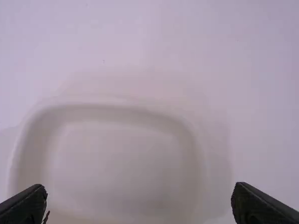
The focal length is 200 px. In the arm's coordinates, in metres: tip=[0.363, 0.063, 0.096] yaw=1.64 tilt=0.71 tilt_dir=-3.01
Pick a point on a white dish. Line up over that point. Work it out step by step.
White dish: pixel (114, 160)
Spot straight below the gripper: (146, 182)
Gap right in the image ≈ -0.037 m
Gap up in the image ≈ 0.025 m
Image right, in the arm's axes = (cos(yaw), sin(yaw)) = (cos(1.64), sin(1.64)) = (-0.069, 0.998)
Image up, in the arm's axes = (-sin(yaw), cos(yaw)) = (-0.998, -0.069)
Move = gap right × image right + gap up × image up = -0.037 × (-0.069, 0.998) + 0.025 × (-0.998, -0.069) = (-0.022, -0.039) m
Target = tip + move = (0.363, 0.063) + (-0.022, -0.039) = (0.341, 0.024) m
Length of the move = √((-0.022)² + (-0.039)²) = 0.045 m
Lined up already (within 0.02 m)? 0.045 ≥ 0.02, so no
